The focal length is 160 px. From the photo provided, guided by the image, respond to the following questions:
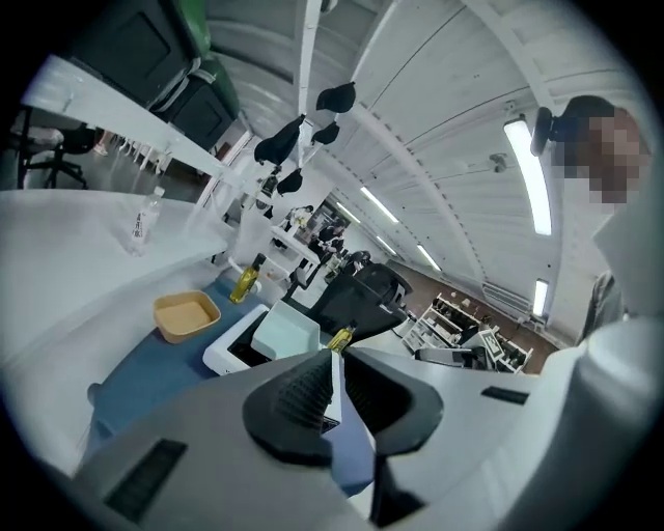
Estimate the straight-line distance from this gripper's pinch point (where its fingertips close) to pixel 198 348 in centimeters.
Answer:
39.1

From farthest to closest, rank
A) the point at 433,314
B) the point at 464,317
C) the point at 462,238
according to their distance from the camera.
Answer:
1. the point at 433,314
2. the point at 464,317
3. the point at 462,238

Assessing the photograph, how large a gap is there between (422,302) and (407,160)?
3881 millimetres

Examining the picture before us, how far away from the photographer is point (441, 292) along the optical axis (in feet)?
13.404

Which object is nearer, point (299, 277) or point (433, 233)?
point (299, 277)

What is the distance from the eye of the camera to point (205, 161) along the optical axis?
0.303m

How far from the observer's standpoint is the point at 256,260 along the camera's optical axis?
1.668 feet

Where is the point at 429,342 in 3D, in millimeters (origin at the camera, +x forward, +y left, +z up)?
(3427, -2435, -1909)

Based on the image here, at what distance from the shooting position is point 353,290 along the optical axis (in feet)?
2.188

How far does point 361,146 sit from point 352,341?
3171mm

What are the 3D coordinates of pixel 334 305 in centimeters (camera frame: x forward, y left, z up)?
(73.5, -0.5, -17.8)

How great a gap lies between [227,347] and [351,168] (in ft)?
13.741

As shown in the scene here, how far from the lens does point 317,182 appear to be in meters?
4.502

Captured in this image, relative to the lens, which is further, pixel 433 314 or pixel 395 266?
pixel 395 266

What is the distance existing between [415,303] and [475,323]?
1.829m

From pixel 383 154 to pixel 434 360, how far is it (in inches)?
120.54

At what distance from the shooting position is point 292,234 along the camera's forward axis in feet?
6.818

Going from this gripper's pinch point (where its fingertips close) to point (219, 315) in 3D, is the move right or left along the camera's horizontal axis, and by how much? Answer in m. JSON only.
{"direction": "left", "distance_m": 0.320}

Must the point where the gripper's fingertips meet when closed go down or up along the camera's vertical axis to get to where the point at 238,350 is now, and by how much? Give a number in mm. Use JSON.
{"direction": "down", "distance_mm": 122}

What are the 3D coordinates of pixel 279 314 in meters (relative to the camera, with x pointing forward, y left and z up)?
(0.454, 0.164, -0.143)

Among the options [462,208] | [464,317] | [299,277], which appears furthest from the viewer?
[464,317]

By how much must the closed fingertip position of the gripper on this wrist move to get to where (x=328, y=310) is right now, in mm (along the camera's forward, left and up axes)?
(651, 33, -158)

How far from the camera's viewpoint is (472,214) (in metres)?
1.981

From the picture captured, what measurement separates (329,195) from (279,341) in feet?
16.756

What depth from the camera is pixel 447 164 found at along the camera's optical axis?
5.298ft

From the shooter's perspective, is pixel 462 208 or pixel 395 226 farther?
pixel 395 226

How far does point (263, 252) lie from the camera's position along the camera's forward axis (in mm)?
1310
